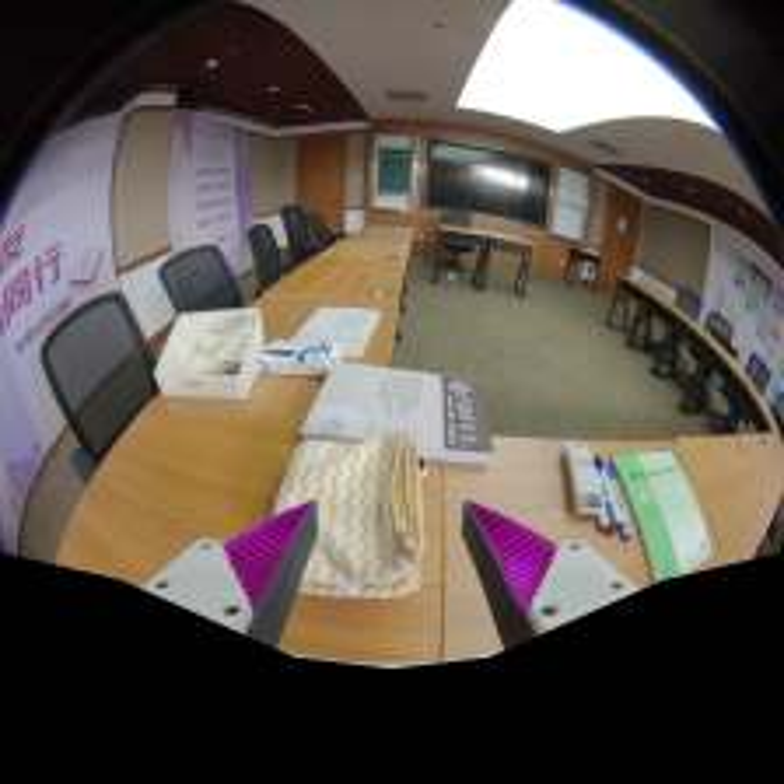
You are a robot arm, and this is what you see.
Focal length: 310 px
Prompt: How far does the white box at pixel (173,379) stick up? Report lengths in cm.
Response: It's 10.2 centimetres tall.

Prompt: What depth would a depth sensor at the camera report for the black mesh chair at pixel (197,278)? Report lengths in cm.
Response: Roughly 116.2 centimetres from the viewpoint.

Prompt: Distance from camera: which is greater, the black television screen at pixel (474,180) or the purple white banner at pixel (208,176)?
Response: The farther one is the black television screen.

